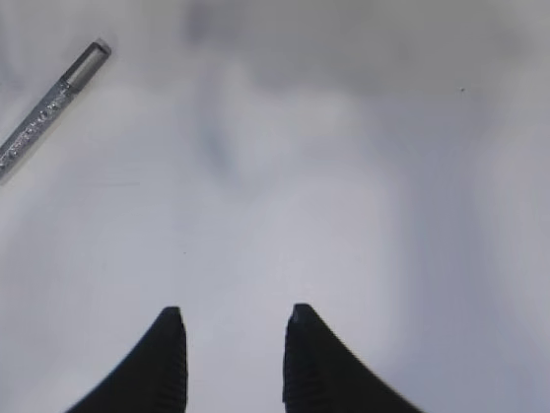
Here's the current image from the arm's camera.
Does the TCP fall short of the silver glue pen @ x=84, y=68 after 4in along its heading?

Yes

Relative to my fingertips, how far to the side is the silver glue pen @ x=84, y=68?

88mm left.

